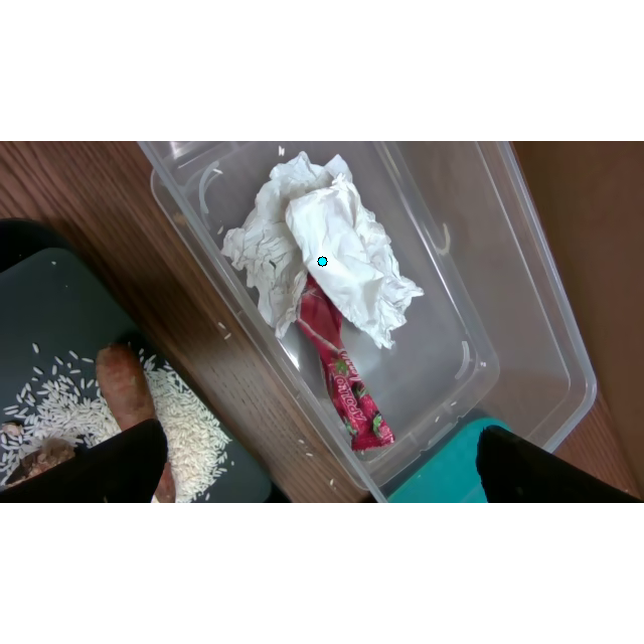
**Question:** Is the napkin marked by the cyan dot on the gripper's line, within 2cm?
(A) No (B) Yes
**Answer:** B

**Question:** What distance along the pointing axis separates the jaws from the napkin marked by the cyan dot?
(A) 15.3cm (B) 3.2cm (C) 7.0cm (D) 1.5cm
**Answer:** A

